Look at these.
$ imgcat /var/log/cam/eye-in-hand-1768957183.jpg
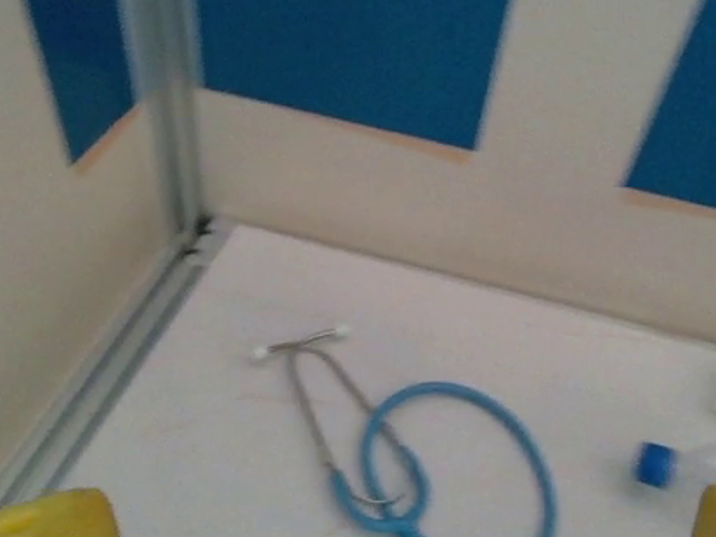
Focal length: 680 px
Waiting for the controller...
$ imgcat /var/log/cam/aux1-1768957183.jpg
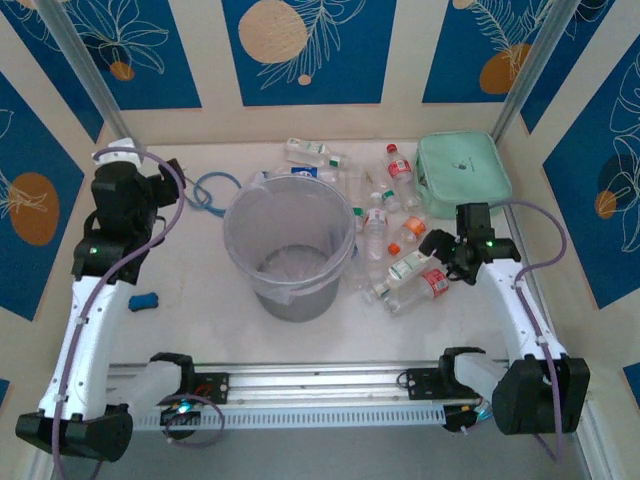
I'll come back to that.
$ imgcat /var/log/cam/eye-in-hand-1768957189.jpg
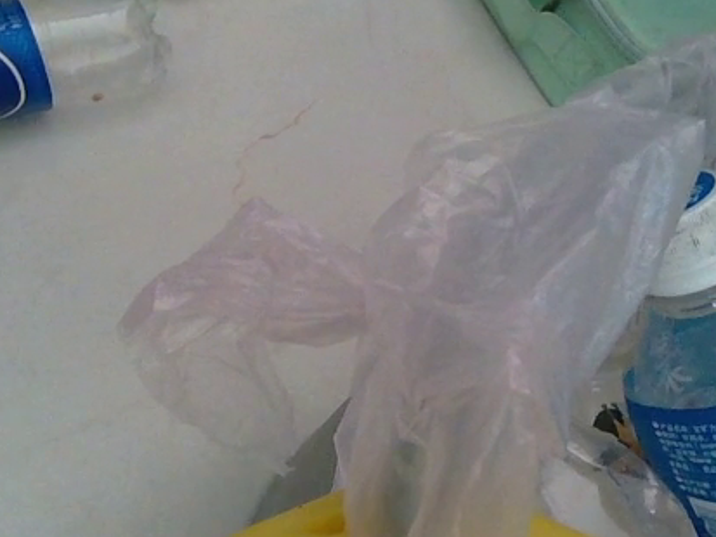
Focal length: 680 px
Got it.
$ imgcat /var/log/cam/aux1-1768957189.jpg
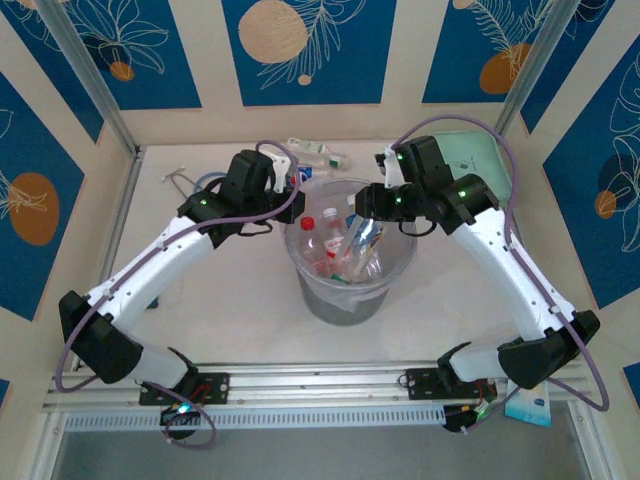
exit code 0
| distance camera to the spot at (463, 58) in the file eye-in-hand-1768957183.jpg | 20.6 inches |
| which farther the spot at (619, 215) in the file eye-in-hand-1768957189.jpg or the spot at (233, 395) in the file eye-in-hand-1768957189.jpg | the spot at (233, 395) in the file eye-in-hand-1768957189.jpg |
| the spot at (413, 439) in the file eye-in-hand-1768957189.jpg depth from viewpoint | 2.8 inches |
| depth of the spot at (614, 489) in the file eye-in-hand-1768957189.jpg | 7.0 inches |
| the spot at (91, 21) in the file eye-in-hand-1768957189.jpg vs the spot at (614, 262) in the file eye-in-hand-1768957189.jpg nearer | the spot at (614, 262) in the file eye-in-hand-1768957189.jpg |
